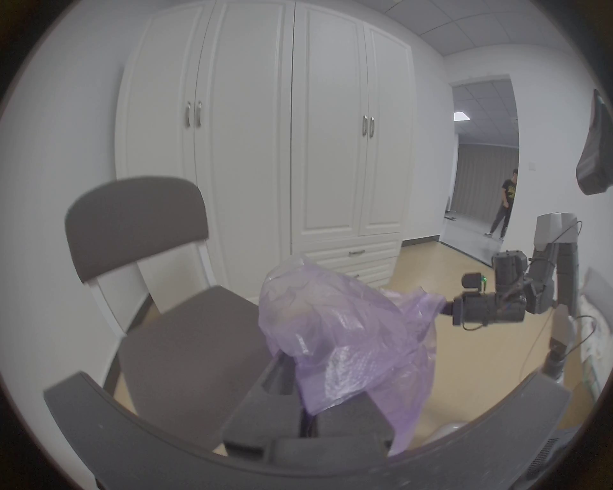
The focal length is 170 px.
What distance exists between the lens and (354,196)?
833mm

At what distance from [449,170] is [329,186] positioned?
2.25 metres

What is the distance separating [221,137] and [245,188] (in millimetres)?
234

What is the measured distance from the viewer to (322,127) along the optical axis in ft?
2.11

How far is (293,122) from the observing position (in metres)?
0.60

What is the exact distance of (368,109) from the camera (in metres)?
0.66

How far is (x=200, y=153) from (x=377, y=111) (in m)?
0.88

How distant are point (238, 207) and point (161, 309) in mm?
747

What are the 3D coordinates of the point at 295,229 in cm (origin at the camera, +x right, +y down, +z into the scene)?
(-5.1, -8.2, 79.9)

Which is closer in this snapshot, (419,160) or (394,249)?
(394,249)

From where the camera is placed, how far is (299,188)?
727mm

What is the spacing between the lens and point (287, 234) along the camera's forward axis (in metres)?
0.80

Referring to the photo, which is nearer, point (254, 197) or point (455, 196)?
point (254, 197)

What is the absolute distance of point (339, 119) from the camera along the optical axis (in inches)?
25.54

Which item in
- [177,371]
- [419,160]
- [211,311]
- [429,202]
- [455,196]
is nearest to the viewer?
[177,371]

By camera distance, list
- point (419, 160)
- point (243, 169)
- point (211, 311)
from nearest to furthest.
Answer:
point (211, 311), point (243, 169), point (419, 160)

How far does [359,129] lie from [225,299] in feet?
3.03

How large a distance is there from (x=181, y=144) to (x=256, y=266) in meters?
0.65

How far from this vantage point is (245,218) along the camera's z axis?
0.70 metres

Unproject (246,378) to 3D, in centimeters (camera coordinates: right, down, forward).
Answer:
(-11.0, 24.3, 24.1)

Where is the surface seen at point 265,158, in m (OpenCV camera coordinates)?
(-0.172, -0.368, 0.628)

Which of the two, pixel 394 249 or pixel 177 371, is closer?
pixel 177 371

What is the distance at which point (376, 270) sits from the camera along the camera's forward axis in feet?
3.63
